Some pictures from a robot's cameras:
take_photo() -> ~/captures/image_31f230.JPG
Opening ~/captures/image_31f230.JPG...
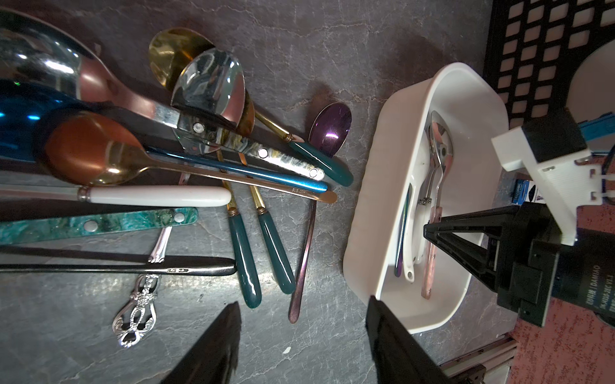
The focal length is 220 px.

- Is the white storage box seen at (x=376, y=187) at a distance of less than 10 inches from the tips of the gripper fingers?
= Yes.
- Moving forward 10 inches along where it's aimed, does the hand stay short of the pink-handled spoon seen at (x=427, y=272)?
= No.
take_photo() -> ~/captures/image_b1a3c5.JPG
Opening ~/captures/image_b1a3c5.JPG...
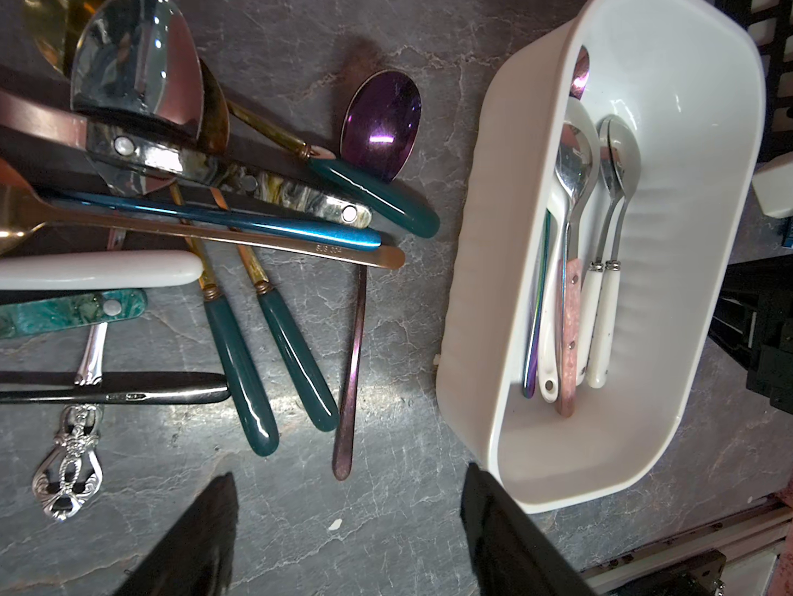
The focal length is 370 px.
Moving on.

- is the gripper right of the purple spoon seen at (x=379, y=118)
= No.
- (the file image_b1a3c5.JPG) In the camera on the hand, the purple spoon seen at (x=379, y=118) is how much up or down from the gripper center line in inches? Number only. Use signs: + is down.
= -3.0
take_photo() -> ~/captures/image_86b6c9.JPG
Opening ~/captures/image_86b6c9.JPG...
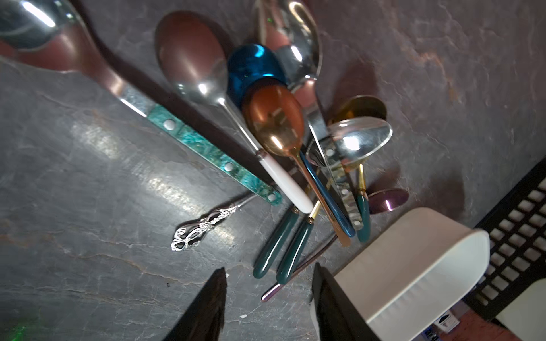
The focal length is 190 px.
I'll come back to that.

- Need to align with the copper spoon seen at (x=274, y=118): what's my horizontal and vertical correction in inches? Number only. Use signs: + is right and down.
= (0.1, -2.4)
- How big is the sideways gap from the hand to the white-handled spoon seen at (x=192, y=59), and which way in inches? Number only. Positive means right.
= -1.7
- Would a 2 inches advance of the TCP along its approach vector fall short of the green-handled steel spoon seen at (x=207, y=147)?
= Yes.
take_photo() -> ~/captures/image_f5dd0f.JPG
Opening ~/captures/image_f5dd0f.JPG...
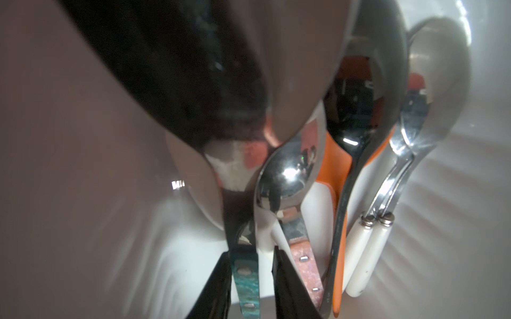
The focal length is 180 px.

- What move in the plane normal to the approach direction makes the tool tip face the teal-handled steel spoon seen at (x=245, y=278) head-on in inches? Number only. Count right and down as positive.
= (-0.2, 0.1)
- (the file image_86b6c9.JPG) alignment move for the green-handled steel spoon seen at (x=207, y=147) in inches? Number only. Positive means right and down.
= (-1.7, -1.6)
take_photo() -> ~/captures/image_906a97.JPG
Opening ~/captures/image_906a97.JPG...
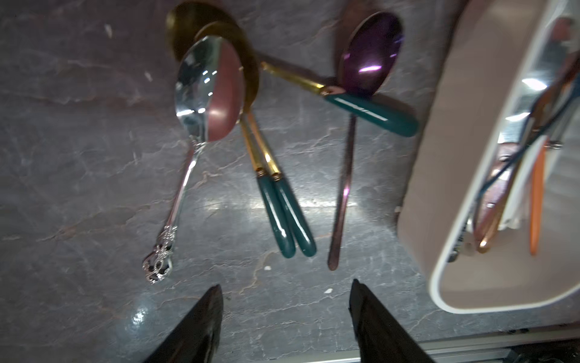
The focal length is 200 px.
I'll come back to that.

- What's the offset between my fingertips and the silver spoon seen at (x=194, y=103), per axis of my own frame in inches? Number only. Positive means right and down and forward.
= (-2.2, -2.8, 2.5)
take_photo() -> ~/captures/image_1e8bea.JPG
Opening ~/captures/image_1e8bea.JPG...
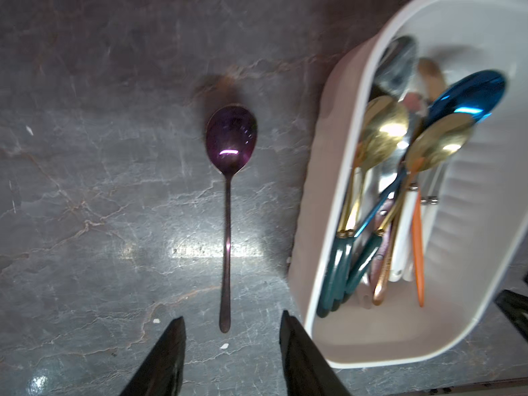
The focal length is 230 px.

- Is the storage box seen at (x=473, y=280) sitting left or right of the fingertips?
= right
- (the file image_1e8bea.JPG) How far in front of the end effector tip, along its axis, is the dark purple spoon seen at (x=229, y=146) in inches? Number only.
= 3.9
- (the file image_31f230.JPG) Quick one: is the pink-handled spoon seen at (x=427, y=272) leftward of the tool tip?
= No.
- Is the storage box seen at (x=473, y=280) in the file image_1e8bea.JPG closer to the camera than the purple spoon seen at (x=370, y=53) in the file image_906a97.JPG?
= No.
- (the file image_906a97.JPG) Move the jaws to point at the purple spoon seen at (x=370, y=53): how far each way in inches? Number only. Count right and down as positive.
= (2.0, -3.8)
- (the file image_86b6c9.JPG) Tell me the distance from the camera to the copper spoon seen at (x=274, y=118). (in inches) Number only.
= 4.9
